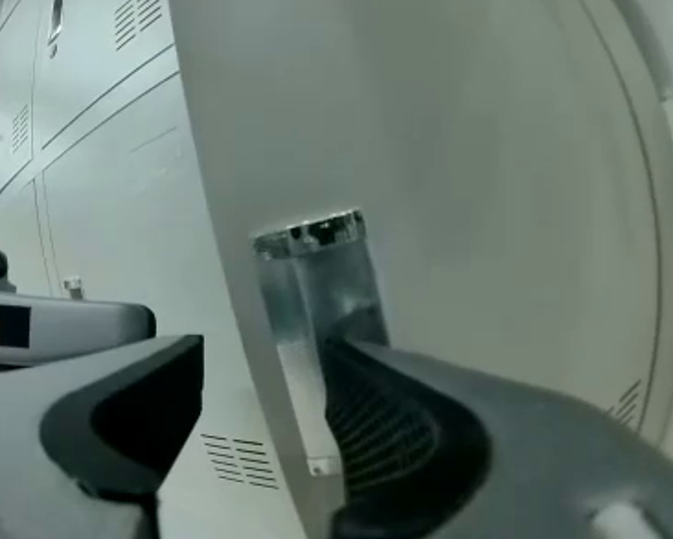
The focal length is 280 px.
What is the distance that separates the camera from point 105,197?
0.647 feet

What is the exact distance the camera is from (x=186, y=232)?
189 millimetres

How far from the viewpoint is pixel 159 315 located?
0.696 feet

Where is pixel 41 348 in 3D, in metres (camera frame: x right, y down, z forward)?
(-0.128, 0.047, 0.085)

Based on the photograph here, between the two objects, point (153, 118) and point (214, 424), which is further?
point (214, 424)

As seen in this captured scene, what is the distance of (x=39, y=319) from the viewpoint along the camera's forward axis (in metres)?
0.085

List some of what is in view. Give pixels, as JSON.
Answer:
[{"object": "grey locker door", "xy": [449, 133]}]

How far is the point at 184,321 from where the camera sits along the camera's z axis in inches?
8.15

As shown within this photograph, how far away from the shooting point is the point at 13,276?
27.2 cm

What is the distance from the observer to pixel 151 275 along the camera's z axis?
0.671 ft

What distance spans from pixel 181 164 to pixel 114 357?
0.539 feet

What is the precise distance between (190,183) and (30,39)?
0.482 meters

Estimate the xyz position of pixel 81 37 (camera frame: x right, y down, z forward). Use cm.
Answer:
(-29.2, -26.2, 16.0)

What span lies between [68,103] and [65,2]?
201mm

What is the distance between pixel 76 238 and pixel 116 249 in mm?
77

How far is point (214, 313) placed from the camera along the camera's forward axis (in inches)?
7.88

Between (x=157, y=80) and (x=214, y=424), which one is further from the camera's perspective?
(x=214, y=424)
